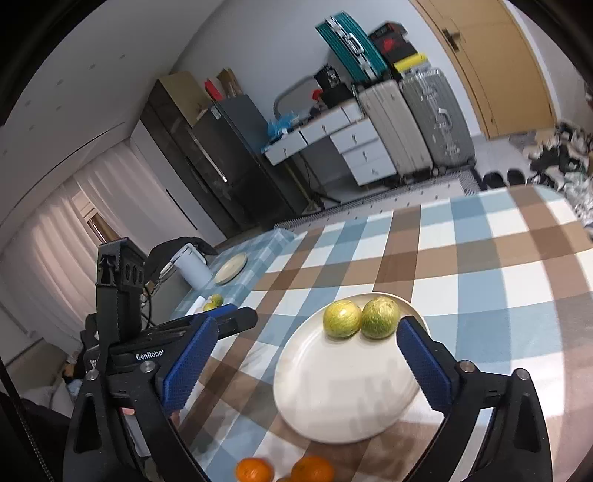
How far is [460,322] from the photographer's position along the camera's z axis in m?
0.212

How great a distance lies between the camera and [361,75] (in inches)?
50.88

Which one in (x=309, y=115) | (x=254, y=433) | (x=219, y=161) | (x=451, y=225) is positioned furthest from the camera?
(x=219, y=161)

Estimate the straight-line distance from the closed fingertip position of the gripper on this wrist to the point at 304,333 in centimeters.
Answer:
20.9

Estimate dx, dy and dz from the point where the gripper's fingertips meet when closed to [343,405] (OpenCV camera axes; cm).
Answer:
(4.0, 13.3, 8.7)

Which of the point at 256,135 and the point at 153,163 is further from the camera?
the point at 153,163

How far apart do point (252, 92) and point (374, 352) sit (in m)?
2.761

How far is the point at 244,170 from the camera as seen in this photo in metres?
2.183

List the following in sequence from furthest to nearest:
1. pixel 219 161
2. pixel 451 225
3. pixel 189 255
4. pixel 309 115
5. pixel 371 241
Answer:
pixel 219 161
pixel 309 115
pixel 189 255
pixel 371 241
pixel 451 225

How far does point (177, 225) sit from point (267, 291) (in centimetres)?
319.5

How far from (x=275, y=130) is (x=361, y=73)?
1.010 metres

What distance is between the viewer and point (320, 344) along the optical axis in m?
0.305

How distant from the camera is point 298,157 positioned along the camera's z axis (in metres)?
2.266

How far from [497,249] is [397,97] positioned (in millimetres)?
1533

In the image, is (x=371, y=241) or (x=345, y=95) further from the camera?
(x=345, y=95)

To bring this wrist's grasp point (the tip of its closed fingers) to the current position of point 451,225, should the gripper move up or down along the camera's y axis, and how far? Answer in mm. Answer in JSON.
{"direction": "up", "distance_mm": 91}

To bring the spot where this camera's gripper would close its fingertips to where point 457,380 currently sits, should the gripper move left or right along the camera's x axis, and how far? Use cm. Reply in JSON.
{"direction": "right", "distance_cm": 5.2}

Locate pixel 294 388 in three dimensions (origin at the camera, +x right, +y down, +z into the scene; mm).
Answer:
(-15, 173, 261)

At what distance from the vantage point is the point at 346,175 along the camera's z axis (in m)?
2.411

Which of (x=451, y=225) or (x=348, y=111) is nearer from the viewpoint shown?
(x=451, y=225)

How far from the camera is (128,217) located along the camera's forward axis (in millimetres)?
2532

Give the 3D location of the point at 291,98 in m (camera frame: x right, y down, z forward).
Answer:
(-0.157, -1.613, 1.920)

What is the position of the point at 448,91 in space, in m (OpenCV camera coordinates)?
(0.982, -1.141, 1.022)

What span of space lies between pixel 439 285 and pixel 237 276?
86.3 cm

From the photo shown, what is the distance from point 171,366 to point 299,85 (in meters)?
2.441

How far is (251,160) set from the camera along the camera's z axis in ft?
6.706

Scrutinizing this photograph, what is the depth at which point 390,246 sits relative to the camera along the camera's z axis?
40.1 centimetres
